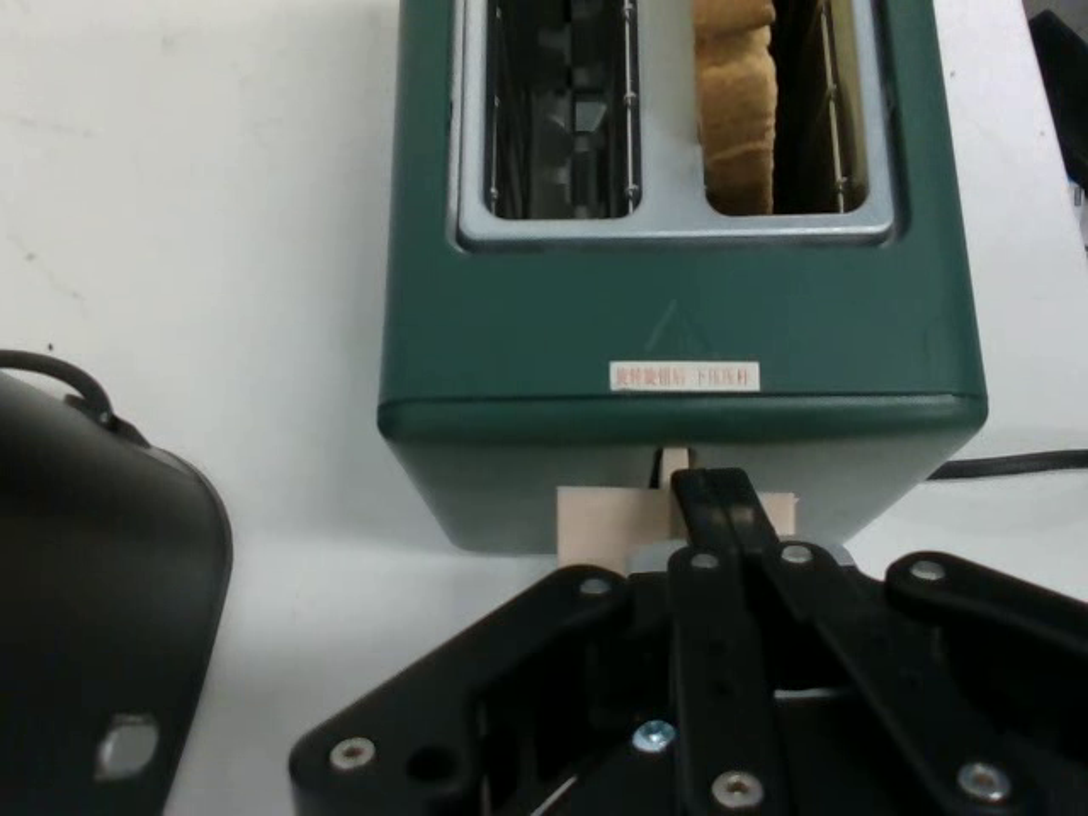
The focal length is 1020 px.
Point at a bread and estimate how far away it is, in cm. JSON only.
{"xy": [733, 102], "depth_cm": 21.8}
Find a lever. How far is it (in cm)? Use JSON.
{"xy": [595, 519], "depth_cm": 21.4}
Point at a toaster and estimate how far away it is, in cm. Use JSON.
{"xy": [682, 323], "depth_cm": 21.2}
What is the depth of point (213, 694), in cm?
34.9
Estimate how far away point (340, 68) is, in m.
0.427
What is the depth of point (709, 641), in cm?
12.1
